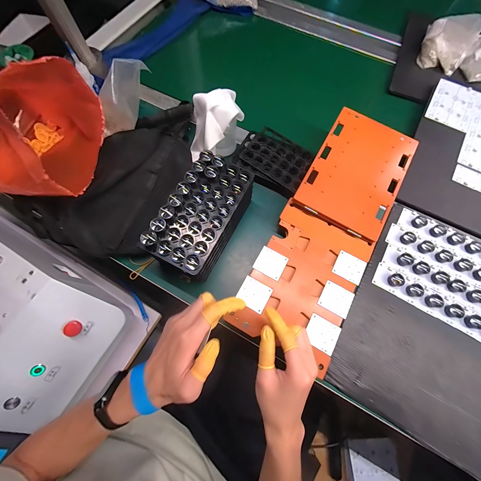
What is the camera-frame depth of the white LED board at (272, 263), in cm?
37.5
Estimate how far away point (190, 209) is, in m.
0.329
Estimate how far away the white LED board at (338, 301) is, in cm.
35.6
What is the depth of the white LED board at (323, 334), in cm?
33.9
